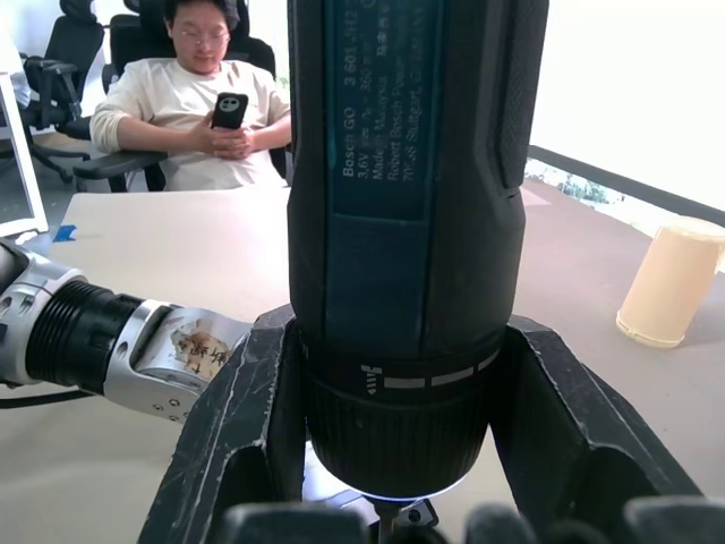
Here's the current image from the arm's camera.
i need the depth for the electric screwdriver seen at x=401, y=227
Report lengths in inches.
2.4 inches

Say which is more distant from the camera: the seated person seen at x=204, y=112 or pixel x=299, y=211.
the seated person seen at x=204, y=112

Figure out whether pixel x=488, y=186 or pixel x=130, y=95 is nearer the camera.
pixel x=488, y=186

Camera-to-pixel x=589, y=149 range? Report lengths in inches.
35.0 inches

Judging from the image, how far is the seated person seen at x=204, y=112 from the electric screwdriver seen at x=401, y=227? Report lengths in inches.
54.8 inches

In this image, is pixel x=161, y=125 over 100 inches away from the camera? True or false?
false

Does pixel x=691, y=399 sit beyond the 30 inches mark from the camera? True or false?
false

